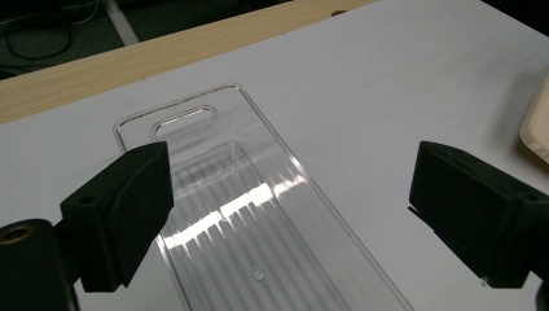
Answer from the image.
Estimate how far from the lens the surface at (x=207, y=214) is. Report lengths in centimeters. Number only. 24.0
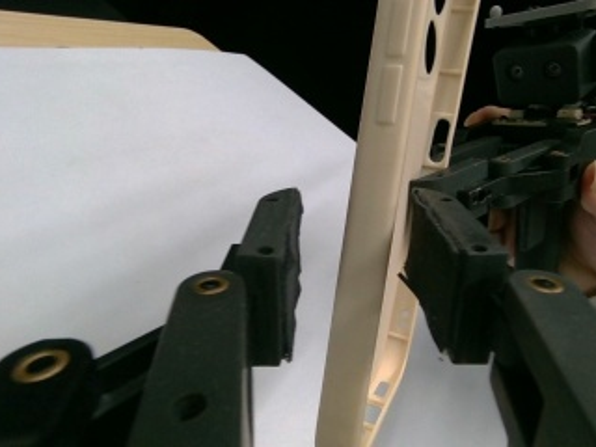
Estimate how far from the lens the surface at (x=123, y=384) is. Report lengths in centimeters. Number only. 6.8
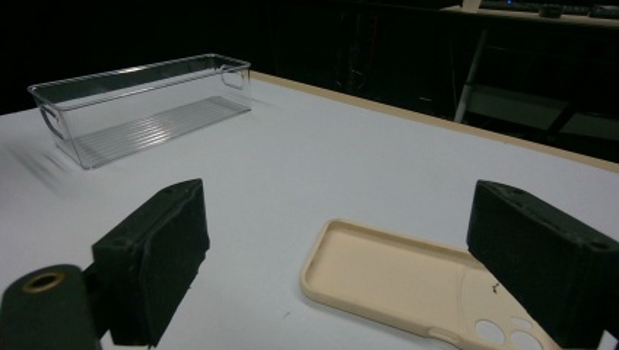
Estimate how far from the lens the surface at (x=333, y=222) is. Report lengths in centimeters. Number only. 27.8
